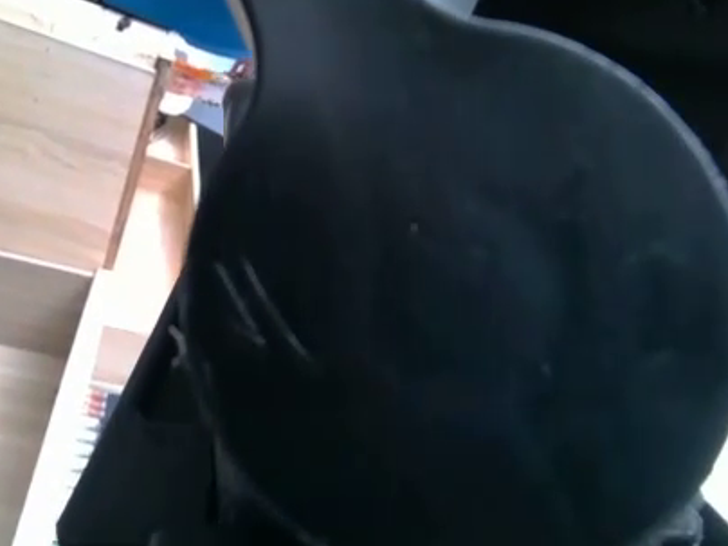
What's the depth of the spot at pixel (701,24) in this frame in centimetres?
383.0 centimeters
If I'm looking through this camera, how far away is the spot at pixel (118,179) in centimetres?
77.0 centimeters
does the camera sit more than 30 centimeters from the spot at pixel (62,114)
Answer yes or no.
yes
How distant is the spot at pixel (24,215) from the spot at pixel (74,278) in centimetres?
10.9 centimeters
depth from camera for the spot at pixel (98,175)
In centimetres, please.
76.0 centimeters
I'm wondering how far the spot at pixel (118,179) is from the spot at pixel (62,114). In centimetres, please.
10.9 centimeters
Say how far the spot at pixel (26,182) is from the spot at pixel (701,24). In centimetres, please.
419.0 centimeters
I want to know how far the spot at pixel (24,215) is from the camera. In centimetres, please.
74.8 centimeters
